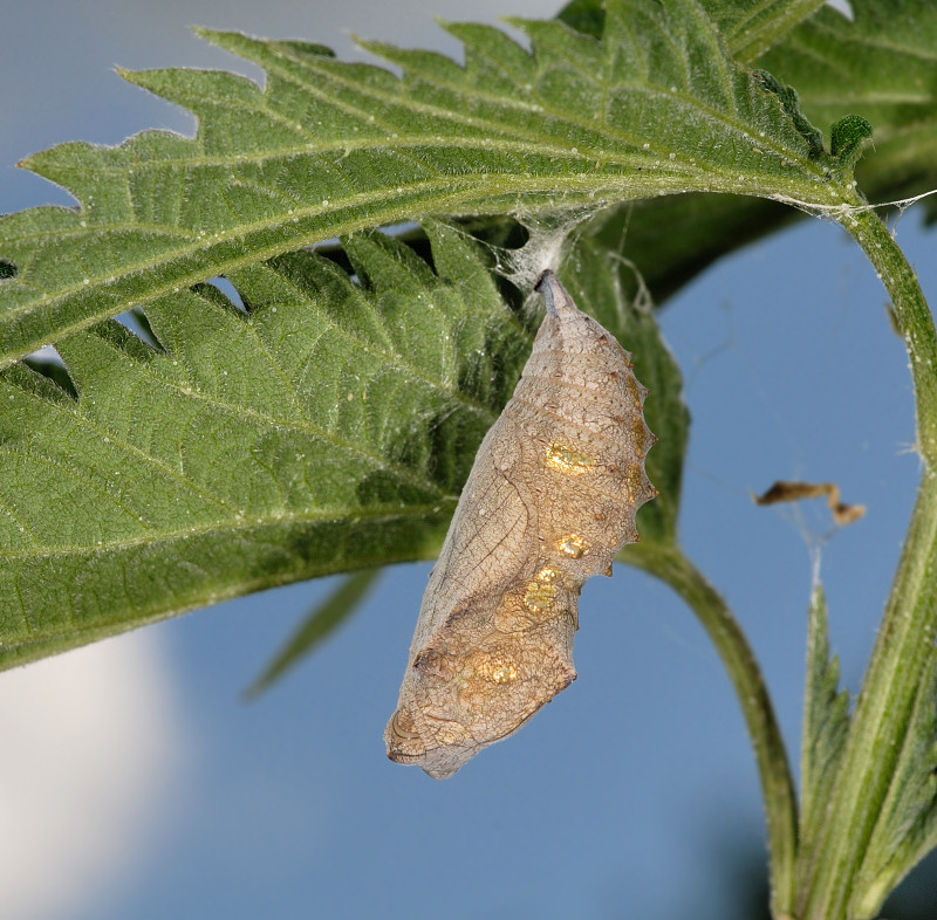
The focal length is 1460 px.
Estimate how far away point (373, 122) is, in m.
0.048
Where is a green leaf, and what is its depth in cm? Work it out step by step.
Position in the image: (820, 736)
Edge pixels: (806, 886), (822, 589)
Span in the image = sqrt((822 - 806)^2 + (886 - 589)^2) = 297 px
Physical span: about 1.2 cm
Depth = focal length * physical span / span in the image = 1460 * 1.2 / 297 = 5.9 cm
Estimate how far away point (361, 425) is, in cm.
5.8
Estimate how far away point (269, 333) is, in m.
0.055
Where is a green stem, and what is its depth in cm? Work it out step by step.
Position in the image: (749, 702)
Edge pixels: (675, 548), (791, 906)
Span in the image = sqrt((791 - 675)^2 + (906 - 548)^2) = 376 px
Physical span: about 1.7 cm
Depth = focal length * physical span / span in the image = 1460 * 1.7 / 376 = 6.6 cm
